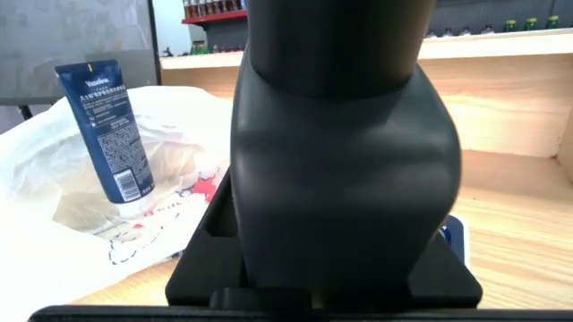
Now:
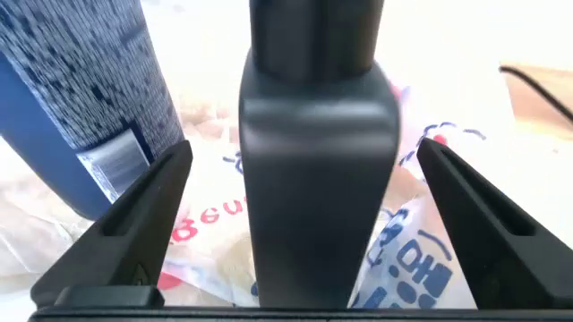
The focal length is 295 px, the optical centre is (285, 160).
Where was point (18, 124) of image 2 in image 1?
[103, 165]
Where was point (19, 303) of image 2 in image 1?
[90, 231]
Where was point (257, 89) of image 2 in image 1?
moved
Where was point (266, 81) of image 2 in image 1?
moved
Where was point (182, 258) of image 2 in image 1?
[146, 220]
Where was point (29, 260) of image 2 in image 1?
[94, 222]
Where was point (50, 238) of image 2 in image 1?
[102, 216]
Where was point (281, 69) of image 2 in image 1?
moved
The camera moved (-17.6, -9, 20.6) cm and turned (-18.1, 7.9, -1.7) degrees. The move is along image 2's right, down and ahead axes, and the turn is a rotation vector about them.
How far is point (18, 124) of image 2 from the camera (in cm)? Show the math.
Same point in image 1: (103, 165)
Lens distortion: small
Without the rotation = (103, 165) rotated by (18.1, -7.9, 1.7) degrees = (30, 57)
Parallax in y = 57 - 124 = -67 px
Pixels from centre = 57 - 160 = -103 px
Depth = (focal length * move down - pixels from centre * move ahead) / parallax = (295 * (-9) - (-103) * 20.6) / (-67) = (-2655 - (-2121.8)) / (-67) = -533.2 / (-67) = 8.0 cm
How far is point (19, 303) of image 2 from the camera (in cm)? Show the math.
Same point in image 1: (90, 231)
Lens distortion: small
Without the rotation = (90, 231) rotated by (18.1, -7.9, 1.7) degrees = (30, 132)
Parallax in y = 132 - 303 = -171 px
Pixels from centre = 132 - 160 = -28 px
Depth = (focal length * move down - pixels from centre * move ahead) / parallax = (295 * (-9) - (-28) * 20.6) / (-171) = (-2655 - (-576.8)) / (-171) = -2078.2 / (-171) = 12.2 cm
